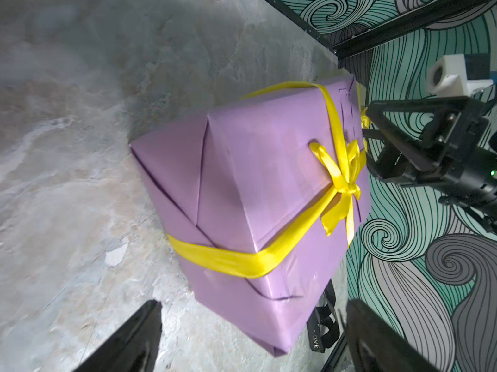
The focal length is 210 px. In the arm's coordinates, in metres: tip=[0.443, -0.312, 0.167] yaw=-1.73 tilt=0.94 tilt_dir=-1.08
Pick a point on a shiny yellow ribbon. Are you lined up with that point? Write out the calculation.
Shiny yellow ribbon: at (249, 266)
Going straight down, the gripper lands at: (132, 249)
Offset right in the image ≈ 0.027 m
Offset up in the image ≈ 0.004 m
Image right, in the arm's axes = (cos(yaw), sin(yaw)) = (cos(-1.73), sin(-1.73)) = (-0.159, -0.987)
Image up, in the arm's axes = (-sin(yaw), cos(yaw)) = (0.987, -0.159)
Move = offset right * image right + offset up * image up = 0.027 * (-0.159, -0.987) + 0.004 * (0.987, -0.159) = (0.000, -0.027) m
Goal = tip + move = (0.443, -0.312) + (0.000, -0.027) = (0.443, -0.339) m
Length of the move = sqrt(0.000^2 + (-0.027)^2) = 0.027 m
Lined up (within 0.02 m)? 0.027 >= 0.02, so no
